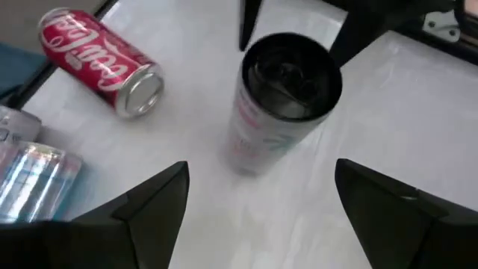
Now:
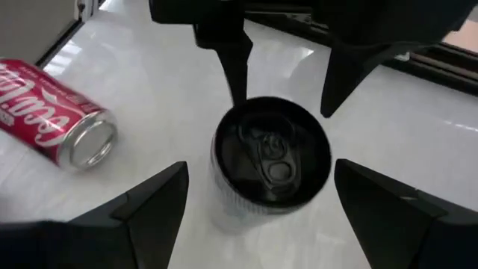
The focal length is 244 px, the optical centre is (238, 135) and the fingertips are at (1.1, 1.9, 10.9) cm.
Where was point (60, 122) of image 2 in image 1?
[120, 70]
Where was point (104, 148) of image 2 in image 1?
[152, 98]
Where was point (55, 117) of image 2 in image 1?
[116, 65]
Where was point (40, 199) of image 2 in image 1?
[96, 139]
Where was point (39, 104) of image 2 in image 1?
[103, 53]
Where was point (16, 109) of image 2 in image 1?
[83, 55]
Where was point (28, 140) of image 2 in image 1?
[92, 85]
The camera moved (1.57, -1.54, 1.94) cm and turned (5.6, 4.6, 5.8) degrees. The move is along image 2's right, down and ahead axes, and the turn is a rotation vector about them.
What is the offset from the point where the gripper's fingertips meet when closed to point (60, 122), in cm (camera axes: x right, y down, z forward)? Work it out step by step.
Same point in image 1: (120, 70)
Lens distortion: small
With the camera's turn undone = (120, 70) rotated by (-5.6, -4.6, -5.8) degrees = (92, 106)
Shift in x = 92 - 60 = 32 px
Pixels from centre = 92 - 238 = -146 px
Depth = (focal length * move right - pixels from centre * move ahead) / shift = (244 * 1.57 - (-146) * 1.94) / 32 = (383.08 - (-283.24)) / 32 = 666.32 / 32 = 20.8 cm
Right of the camera = (x - centre x) * depth / focal length = (60 - 238) * 20.8 / 244 = -15.2 cm
Down from the camera = (y - centre y) * depth / focal length = (122 - 135) * 20.8 / 244 = -1.1 cm
From the fingertips = (right, down, depth) - fingertips = (-15.2, -1.1, 20.8) - (1.1, 1.9, 10.9) = (-16.3, -3.0, 9.9) cm
If I closed now, would that point be between the fingertips? no
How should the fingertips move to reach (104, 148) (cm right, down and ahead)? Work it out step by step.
Same point in image 1: (152, 98)
Lens distortion: small, but there's too little parallax to triangulate reliably
Estimated depth: about 24.0 cm
Right of the camera = (x - centre x) * depth / focal length = (104 - 238) * 24.0 / 244 = -13.2 cm
Down from the camera = (y - centre y) * depth / focal length = (148 - 135) * 24.0 / 244 = 1.3 cm
From the fingertips = (right, down, depth) - fingertips = (-13.2, 1.3, 24.0) - (1.1, 1.9, 10.9) = (-14.3, -0.6, 13.1) cm
If I closed now, would that point be between the fingertips? no
